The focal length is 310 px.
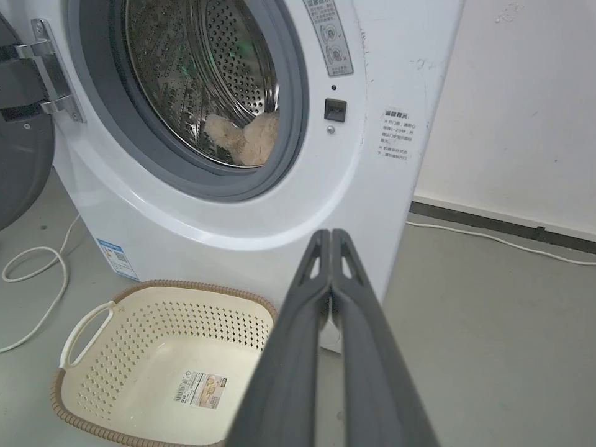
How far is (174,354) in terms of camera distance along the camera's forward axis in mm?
610

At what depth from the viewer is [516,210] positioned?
2.623ft

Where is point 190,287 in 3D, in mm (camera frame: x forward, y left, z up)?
(554, 191, -112)

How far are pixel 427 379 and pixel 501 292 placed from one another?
0.32 metres

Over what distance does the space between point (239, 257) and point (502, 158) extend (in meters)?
0.70

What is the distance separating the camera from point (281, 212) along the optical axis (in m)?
0.43

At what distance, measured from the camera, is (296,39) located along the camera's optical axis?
0.953 ft

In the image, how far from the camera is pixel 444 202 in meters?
0.88

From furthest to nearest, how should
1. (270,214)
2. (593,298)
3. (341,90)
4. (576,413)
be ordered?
1. (593,298)
2. (576,413)
3. (270,214)
4. (341,90)

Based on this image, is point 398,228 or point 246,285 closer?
point 398,228

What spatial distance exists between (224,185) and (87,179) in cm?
27.4

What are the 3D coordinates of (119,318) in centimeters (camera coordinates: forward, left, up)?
(54.2, 30.8, -16.4)

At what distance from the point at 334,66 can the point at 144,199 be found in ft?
1.33

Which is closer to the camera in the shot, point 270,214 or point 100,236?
point 270,214

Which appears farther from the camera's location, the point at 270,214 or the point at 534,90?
the point at 534,90

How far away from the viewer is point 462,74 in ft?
2.19

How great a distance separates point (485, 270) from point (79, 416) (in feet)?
2.82

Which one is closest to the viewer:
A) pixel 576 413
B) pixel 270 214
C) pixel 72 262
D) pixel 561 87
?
pixel 270 214

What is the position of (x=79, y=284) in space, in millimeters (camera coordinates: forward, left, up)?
(759, 527, -147)

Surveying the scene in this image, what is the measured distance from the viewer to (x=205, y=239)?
51.9 centimetres

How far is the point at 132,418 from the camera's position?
0.53 metres

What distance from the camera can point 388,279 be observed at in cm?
40.4

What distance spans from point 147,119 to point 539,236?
1.00 metres
